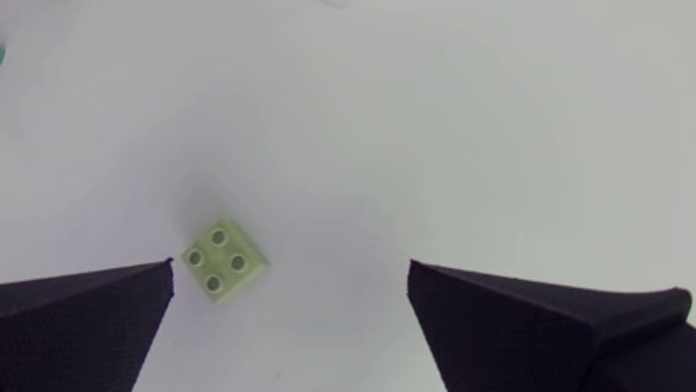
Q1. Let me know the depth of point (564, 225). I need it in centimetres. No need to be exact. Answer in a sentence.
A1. Point (564, 225) is at a depth of 19 cm.

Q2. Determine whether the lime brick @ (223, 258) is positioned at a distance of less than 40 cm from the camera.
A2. Yes.

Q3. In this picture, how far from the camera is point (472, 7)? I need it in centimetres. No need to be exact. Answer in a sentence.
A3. The distance from the camera to point (472, 7) comes out to 22 cm.

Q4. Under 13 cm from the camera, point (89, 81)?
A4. No.

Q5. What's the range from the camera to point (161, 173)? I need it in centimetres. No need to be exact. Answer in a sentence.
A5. The range from the camera to point (161, 173) is 21 cm.

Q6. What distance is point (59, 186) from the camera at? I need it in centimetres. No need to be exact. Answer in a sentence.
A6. Relative to the camera, point (59, 186) sits at a depth of 21 cm.

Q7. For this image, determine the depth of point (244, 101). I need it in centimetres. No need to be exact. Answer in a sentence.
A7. Measured from the camera, point (244, 101) is 22 cm away.

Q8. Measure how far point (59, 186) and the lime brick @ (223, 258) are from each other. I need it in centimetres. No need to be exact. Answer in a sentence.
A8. Point (59, 186) and the lime brick @ (223, 258) sit about 15 cm from each other.

